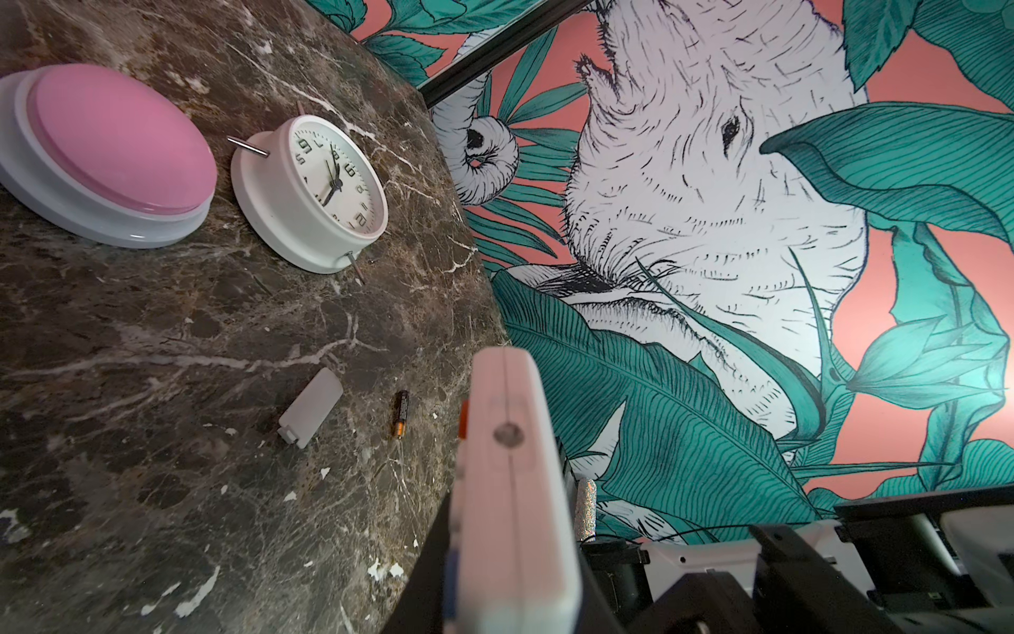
The answer for where the marble is vertically in the image relative to the round white clock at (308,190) is down.
from the camera's view, the pink dome button is, relative to the round white clock, on the left.
The pink dome button at (114,133) reaches the marble at (174,522) after moving, by the camera's directions, 2.9 centimeters right, 17.7 centimeters down and 0.1 centimeters forward.
